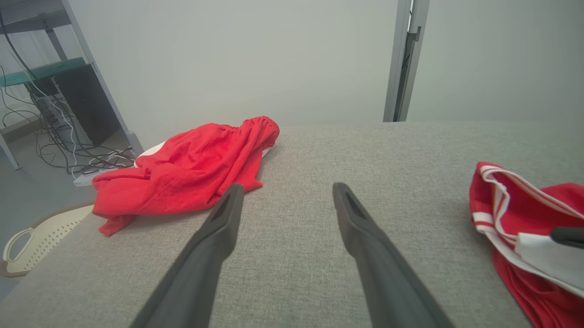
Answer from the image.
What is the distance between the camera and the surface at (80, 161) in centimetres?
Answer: 121.8 centimeters
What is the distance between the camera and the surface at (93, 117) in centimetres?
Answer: 137.4 centimeters
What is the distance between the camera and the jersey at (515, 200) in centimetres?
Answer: 17.2 centimeters
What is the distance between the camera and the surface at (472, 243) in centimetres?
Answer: 18.1 centimeters
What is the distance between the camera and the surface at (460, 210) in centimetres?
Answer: 20.9 centimeters
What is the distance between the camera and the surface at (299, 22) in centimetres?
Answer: 57.6 centimeters
